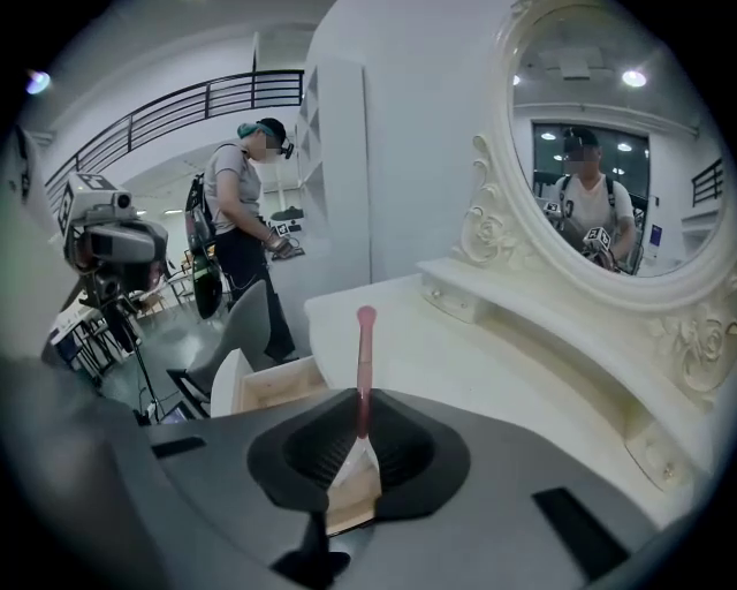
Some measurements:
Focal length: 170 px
### How far is the spot at (x=342, y=235) located from the spot at (x=232, y=211), in metres?
0.569 m

### Please give distance of the spot at (x=412, y=198) from the spot at (x=450, y=325). (Unit: metres)
0.529 m

### How far off is the spot at (x=332, y=160) from whoever took this picture, in metres?
0.734 m

### Can you tell how far the spot at (x=232, y=211) is from the camera, in metres?
0.596 m

